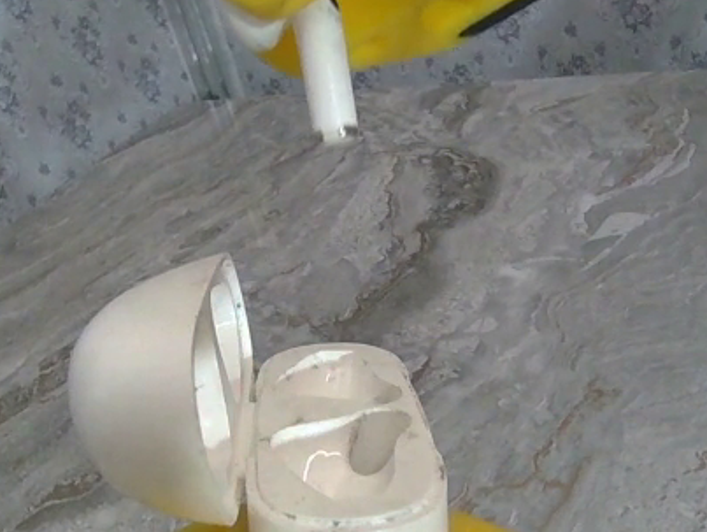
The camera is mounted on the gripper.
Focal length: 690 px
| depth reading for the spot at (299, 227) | 18.7 in |
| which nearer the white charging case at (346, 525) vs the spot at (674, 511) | the white charging case at (346, 525) |
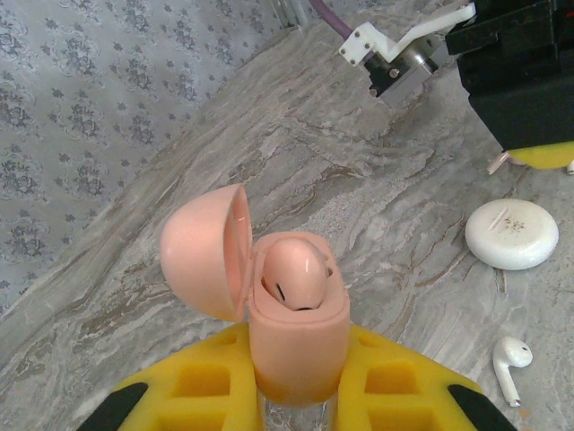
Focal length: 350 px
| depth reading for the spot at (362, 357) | 2.8 in |
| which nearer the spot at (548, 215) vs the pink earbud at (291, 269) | the pink earbud at (291, 269) |
